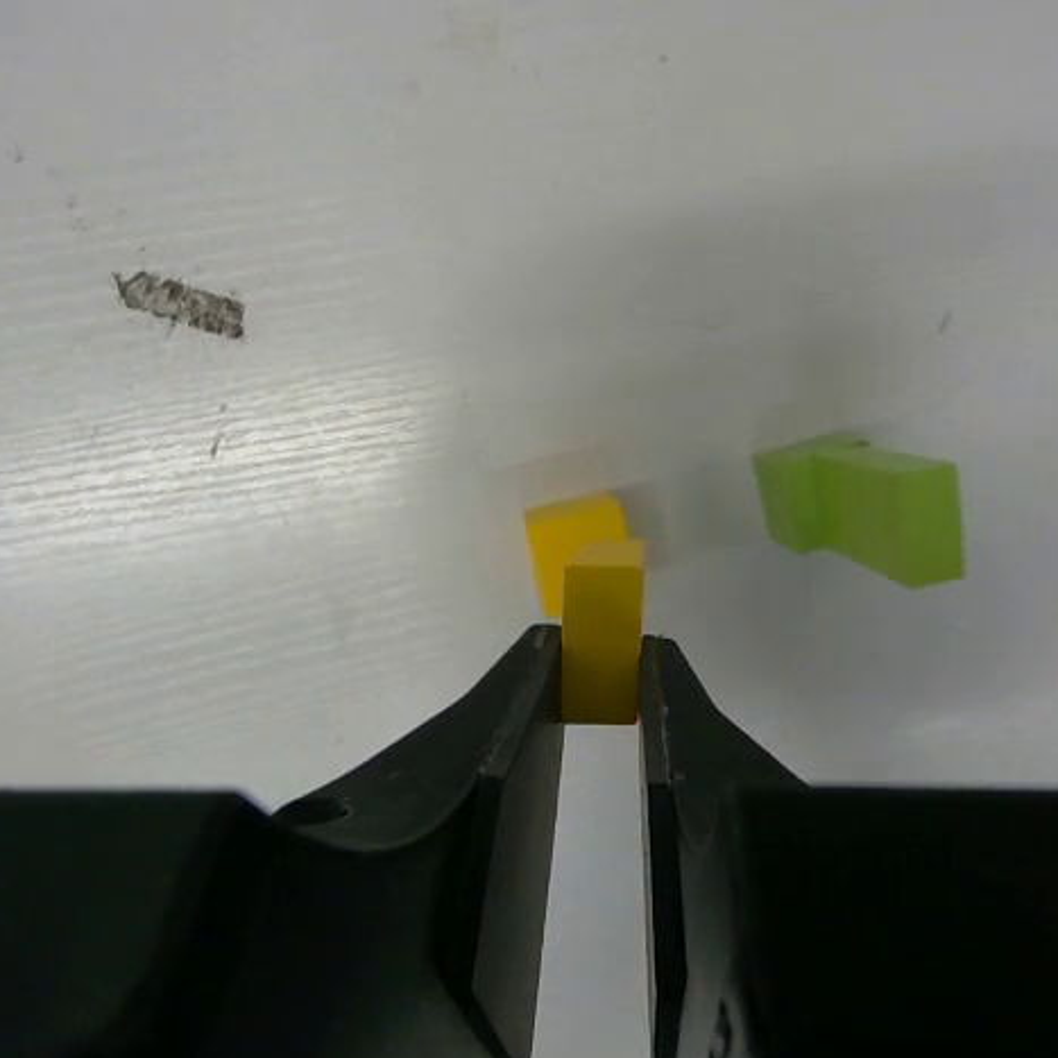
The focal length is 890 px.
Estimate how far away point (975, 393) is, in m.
0.261
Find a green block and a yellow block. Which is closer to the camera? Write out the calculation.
Green block: pixel (884, 508), depth: about 19.4 cm
Yellow block: pixel (601, 578), depth: about 13.5 cm
Depths: 13.5 < 19.4
Closer to the camera: yellow block
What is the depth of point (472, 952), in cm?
6.8
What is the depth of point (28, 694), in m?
0.232
